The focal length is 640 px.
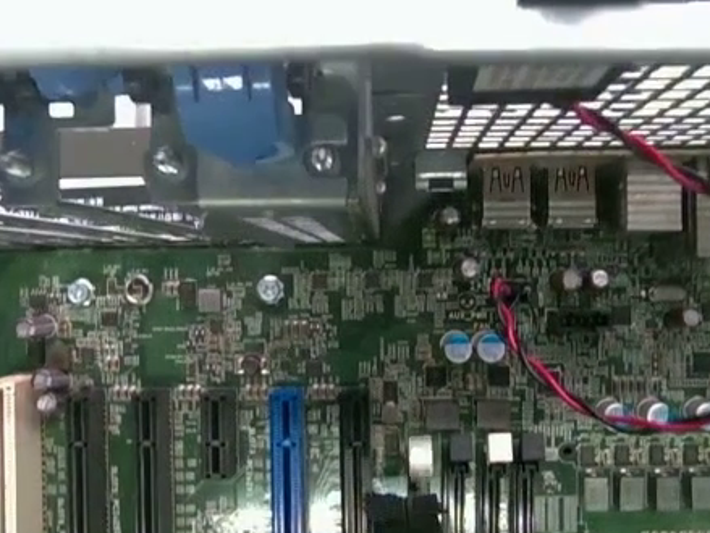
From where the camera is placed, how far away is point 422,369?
19.1 centimetres

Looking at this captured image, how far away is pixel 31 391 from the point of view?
19.0 centimetres

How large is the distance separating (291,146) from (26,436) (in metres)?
0.156

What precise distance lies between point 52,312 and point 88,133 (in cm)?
13.0

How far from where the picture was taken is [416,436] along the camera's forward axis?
0.175 metres

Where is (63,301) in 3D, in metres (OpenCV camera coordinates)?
(-0.089, 0.011, 0.197)

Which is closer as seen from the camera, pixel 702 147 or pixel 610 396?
pixel 702 147

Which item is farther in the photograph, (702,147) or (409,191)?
(409,191)

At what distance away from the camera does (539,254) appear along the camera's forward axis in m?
0.187

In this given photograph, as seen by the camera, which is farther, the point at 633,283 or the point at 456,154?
the point at 633,283

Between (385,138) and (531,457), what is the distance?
3.77 inches

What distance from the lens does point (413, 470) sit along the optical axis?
0.560ft

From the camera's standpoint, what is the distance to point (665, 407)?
178 mm

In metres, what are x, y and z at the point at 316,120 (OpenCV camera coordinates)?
(-0.005, -0.018, 0.081)

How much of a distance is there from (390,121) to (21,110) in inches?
2.42

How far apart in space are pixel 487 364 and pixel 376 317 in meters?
0.036

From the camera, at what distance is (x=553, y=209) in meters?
0.173

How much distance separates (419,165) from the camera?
0.161 meters

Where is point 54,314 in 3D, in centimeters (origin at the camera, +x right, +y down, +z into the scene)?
(-9.3, 1.5, 19.7)

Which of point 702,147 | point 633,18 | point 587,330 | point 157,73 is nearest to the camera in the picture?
point 633,18

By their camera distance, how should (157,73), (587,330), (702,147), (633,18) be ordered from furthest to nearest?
(587,330) > (702,147) > (157,73) > (633,18)

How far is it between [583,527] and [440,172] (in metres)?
0.115

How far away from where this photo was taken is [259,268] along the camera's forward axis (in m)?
0.194
